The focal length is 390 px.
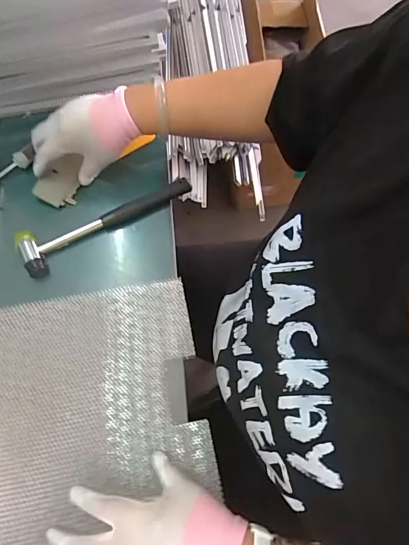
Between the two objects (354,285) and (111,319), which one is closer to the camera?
(354,285)

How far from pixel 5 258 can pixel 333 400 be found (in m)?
0.609

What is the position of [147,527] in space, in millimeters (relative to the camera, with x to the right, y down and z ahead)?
(-52, 234, 356)

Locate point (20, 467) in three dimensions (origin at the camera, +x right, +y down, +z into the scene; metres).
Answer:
(-0.207, 0.219, 0.436)

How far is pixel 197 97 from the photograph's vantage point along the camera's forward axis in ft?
1.563

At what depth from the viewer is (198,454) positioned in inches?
17.46

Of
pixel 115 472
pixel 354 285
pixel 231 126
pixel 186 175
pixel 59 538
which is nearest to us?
pixel 354 285

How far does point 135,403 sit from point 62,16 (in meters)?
0.466

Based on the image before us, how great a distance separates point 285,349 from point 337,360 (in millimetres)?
42

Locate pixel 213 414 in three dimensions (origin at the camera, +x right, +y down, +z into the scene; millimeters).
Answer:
(21, 327, 898)

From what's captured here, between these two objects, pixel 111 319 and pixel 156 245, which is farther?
pixel 156 245

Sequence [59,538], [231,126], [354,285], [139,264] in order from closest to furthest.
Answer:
[354,285], [59,538], [231,126], [139,264]

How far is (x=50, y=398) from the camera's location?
461mm

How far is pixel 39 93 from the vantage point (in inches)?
22.25

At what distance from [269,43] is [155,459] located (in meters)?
1.191

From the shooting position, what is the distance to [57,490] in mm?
425

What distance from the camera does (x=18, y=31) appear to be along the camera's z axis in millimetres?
460

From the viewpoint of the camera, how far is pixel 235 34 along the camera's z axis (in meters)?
0.883

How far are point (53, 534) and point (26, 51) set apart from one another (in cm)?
54.5

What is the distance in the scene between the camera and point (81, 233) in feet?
1.672

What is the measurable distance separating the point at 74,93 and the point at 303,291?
48.3 cm

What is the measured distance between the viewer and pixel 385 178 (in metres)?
0.256

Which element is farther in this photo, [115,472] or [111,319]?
[111,319]
